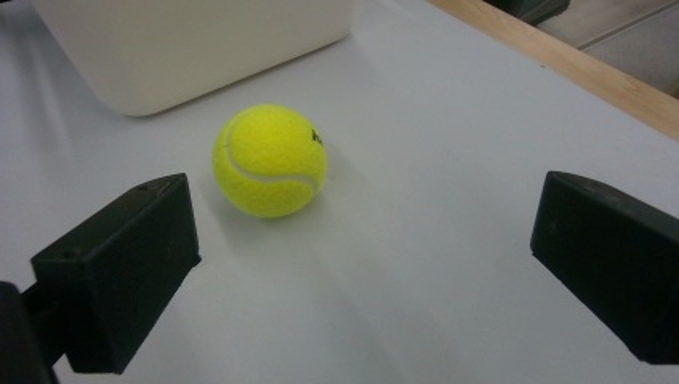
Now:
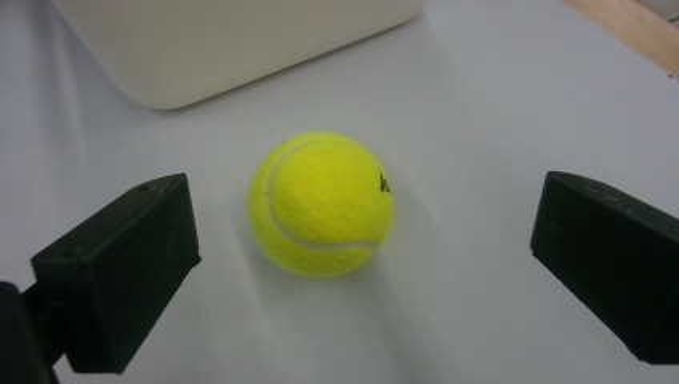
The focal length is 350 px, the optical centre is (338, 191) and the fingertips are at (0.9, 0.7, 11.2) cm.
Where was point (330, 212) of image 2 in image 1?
[274, 151]
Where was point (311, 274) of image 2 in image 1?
[268, 213]
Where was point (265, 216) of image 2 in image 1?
[226, 163]
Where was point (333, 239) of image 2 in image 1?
[278, 171]
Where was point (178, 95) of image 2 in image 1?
[152, 101]
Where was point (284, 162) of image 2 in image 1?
[238, 122]
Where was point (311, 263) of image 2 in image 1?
[264, 194]
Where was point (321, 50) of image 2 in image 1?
[269, 64]
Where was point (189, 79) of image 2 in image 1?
[160, 87]
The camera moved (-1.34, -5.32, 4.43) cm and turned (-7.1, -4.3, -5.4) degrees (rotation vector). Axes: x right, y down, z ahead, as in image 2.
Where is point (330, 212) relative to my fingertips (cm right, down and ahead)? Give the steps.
In image 1: (274, 151)
Lens distortion: small
Corrected for the turn = (274, 151) rotated by (7.1, 4.3, 5.4) degrees = (306, 102)
Shift in y = 102 - 212 = -110 px
Pixels from centre = 102 - 191 = -89 px
Depth = (focal length * move down - pixels from centre * move ahead) / shift = (350 * (-5.32) - (-89) * 4.43) / (-110) = (-1862 - (-394.27)) / (-110) = -1467.73 / (-110) = 13.3 cm
Right of the camera = (x - centre x) * depth / focal length = (330 - 338) * 13.3 / 350 = -0.3 cm
Down from the camera = (y - centre y) * depth / focal length = (212 - 191) * 13.3 / 350 = 0.8 cm
Offset = (right, down, depth) - fingertips = (-0.3, 0.8, 13.3) - (0.9, 0.7, 11.2) = (-1.2, 0.1, 2.1) cm
Is that point where the fingertips would close? no
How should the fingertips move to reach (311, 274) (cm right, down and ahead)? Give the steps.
In image 1: (268, 213)
Lens distortion: small
Corrected for the turn = (268, 213) rotated by (7.1, 4.3, 5.4) degrees = (295, 164)
Shift in y = 164 - 274 = -110 px
Pixels from centre = 164 - 191 = -27 px
Depth = (focal length * move down - pixels from centre * move ahead) / shift = (350 * (-5.32) - (-27) * 4.43) / (-110) = (-1862 - (-119.61)) / (-110) = -1742.39 / (-110) = 15.8 cm
Right of the camera = (x - centre x) * depth / focal length = (311 - 338) * 15.8 / 350 = -1.2 cm
Down from the camera = (y - centre y) * depth / focal length = (274 - 191) * 15.8 / 350 = 3.7 cm
Offset = (right, down, depth) - fingertips = (-1.2, 3.7, 15.8) - (0.9, 0.7, 11.2) = (-2.1, 3.0, 4.6) cm
Is that point where the fingertips would close? no
